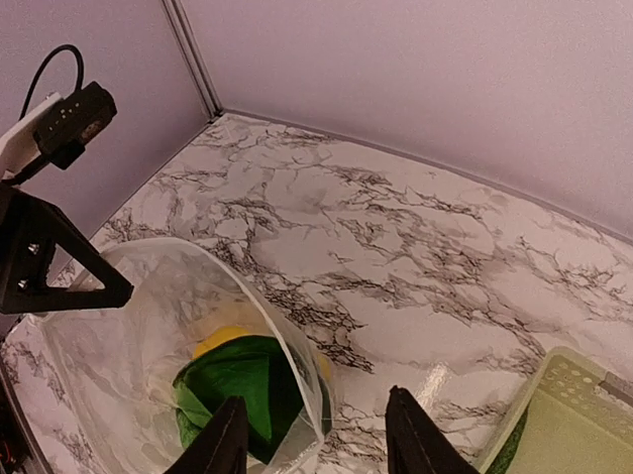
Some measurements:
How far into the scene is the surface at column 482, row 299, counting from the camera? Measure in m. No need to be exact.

About 0.37 m from the camera.

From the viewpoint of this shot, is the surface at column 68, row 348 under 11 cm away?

Nope.

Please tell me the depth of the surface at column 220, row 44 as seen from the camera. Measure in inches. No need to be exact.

24 in or so.

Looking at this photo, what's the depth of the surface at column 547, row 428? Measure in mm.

Around 266 mm.

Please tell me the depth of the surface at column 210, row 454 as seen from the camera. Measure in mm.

Depth: 62 mm.

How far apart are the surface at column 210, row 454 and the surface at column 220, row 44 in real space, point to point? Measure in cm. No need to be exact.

Looks like 73 cm.

